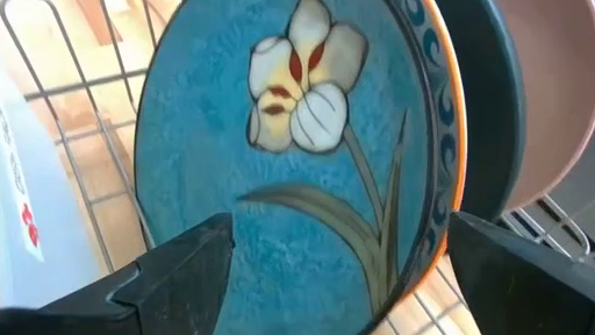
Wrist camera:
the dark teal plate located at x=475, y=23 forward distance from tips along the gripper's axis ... 6 cm
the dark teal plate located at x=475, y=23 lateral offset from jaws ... right by 5 cm
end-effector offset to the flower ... left by 2 cm, then up by 4 cm, then forward by 10 cm
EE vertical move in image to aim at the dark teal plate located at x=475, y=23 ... up
